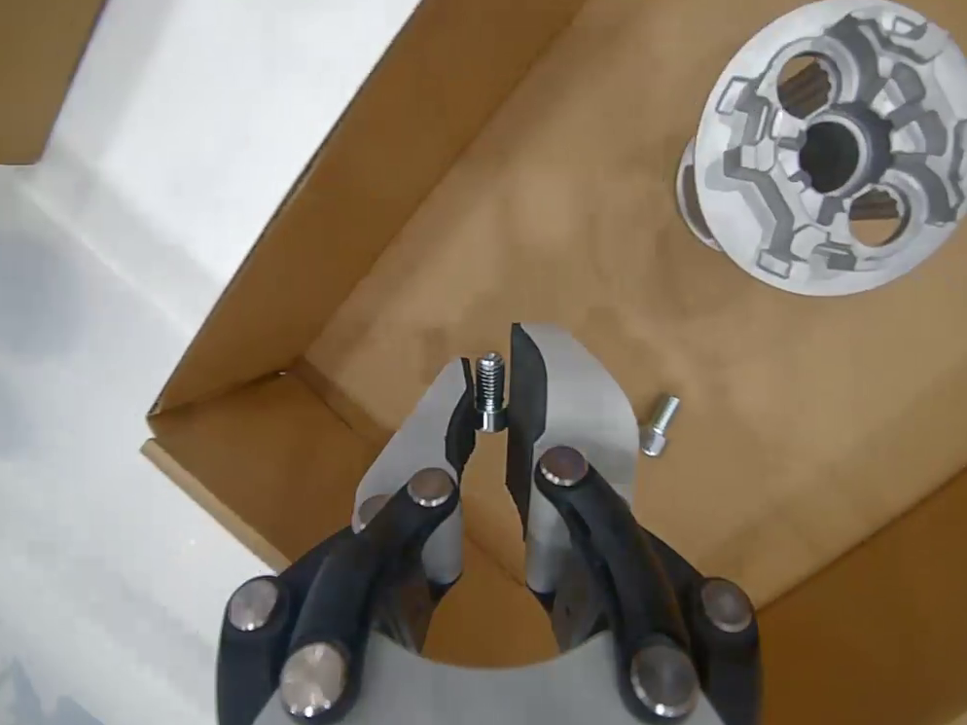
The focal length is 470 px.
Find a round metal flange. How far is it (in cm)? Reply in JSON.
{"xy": [842, 143], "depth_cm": 9.3}
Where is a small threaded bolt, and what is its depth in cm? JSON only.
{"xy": [488, 385], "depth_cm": 11.8}
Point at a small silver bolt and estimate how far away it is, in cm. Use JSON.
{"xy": [653, 439], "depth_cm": 16.4}
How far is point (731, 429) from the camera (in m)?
0.167
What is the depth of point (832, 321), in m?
0.153
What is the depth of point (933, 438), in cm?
15.7
